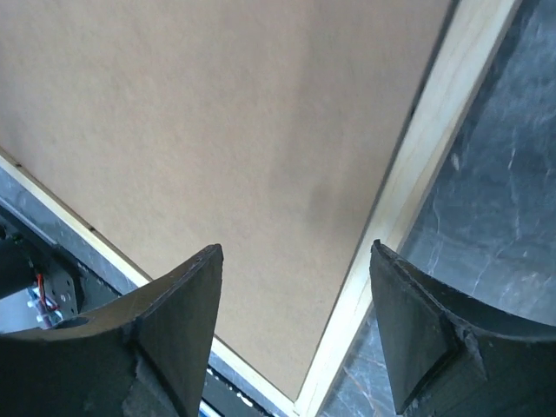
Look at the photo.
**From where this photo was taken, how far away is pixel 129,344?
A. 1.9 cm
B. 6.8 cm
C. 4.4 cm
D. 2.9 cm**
B.

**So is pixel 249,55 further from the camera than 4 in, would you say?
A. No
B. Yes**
B.

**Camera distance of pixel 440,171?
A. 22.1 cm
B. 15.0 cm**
B.

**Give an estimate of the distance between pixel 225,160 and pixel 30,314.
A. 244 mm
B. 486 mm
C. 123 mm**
B.

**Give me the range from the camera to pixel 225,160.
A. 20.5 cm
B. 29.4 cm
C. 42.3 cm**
A.

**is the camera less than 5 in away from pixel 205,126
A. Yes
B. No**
B.

